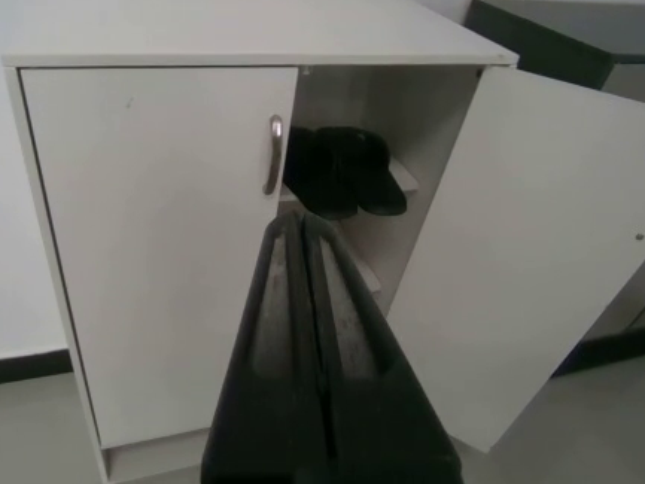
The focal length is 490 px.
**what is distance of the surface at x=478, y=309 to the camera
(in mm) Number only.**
669

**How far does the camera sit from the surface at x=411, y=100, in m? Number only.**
0.655

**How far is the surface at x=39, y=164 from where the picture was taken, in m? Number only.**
0.370

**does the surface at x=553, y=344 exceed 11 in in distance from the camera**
yes

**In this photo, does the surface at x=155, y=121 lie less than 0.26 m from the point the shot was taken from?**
no

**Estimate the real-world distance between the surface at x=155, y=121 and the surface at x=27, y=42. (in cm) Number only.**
10.9

